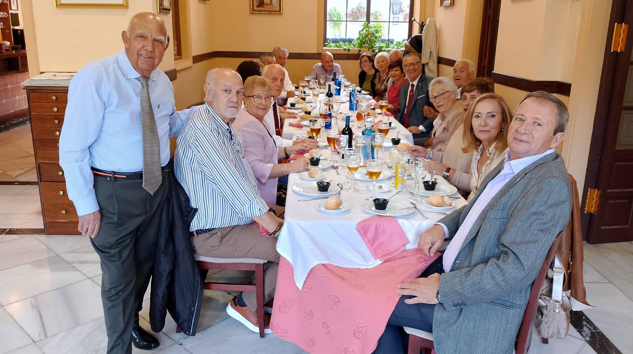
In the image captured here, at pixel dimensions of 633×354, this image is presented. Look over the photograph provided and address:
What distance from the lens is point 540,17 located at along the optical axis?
416 centimetres

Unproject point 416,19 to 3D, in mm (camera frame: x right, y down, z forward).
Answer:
(1963, -3086, 9438)

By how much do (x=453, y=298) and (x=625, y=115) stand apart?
285cm

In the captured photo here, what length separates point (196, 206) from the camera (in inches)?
94.3

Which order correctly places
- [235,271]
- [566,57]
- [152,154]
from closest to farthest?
[152,154]
[235,271]
[566,57]

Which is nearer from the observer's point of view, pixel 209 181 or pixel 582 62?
pixel 209 181

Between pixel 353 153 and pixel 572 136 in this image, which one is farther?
pixel 572 136

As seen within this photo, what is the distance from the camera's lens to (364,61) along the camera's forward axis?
25.2ft

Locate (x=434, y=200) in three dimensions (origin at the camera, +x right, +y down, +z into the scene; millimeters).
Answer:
(548, 108, 2244)

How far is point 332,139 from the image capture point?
10.6ft

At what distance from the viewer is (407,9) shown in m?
9.68

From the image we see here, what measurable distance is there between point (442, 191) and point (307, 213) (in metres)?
0.74

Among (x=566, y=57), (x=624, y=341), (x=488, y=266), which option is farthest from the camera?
(x=566, y=57)

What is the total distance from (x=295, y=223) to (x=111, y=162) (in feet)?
2.85

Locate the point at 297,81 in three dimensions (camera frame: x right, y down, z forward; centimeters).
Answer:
(-39, -198, 994)

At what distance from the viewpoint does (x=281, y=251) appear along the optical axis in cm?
210

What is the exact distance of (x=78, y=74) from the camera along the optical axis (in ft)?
6.81

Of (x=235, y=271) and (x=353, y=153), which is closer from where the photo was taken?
(x=353, y=153)

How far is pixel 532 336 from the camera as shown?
2.68 m

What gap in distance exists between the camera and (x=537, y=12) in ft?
13.9

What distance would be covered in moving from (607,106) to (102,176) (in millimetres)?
3539

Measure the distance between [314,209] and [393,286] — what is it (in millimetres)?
511

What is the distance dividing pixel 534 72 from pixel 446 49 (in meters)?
3.89
